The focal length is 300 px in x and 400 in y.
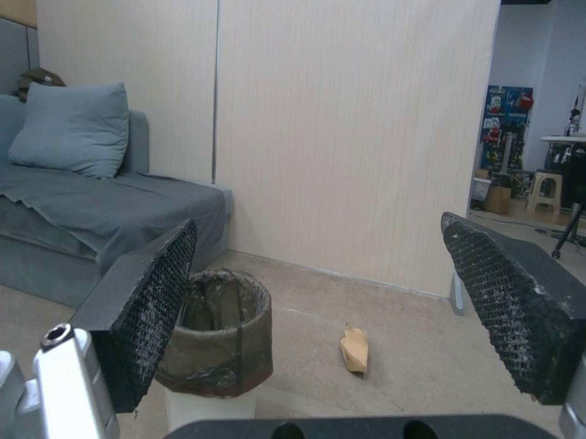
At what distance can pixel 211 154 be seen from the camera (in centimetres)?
163.4

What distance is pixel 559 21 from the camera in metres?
5.975

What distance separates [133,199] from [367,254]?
41.76 inches

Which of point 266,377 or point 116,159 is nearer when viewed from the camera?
point 266,377

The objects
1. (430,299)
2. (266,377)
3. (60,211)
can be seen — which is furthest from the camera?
(430,299)

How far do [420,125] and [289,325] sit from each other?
0.860 m

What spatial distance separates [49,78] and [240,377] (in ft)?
6.823

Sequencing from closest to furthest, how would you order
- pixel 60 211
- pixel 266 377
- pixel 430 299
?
1. pixel 266 377
2. pixel 60 211
3. pixel 430 299

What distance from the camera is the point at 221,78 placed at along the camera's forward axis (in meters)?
1.539

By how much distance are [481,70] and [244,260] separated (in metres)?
1.261

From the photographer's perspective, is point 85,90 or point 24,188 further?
point 85,90

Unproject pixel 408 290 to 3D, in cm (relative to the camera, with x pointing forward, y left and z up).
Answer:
(145.8, -55.8, -25.3)

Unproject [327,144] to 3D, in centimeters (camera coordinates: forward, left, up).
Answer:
(144.4, -15.9, 28.1)

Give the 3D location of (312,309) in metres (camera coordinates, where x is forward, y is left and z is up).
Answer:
(1.229, -0.075, -0.272)

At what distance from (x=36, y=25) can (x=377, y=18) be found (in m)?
2.034

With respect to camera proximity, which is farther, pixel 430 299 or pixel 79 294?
pixel 430 299

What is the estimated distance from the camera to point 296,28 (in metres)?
1.387

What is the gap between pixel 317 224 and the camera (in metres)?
1.533

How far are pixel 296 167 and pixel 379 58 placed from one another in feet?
1.752

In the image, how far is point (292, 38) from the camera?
1.401m

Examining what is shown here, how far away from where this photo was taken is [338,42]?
4.418ft

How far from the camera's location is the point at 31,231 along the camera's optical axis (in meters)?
1.008

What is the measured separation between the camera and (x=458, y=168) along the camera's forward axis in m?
1.302
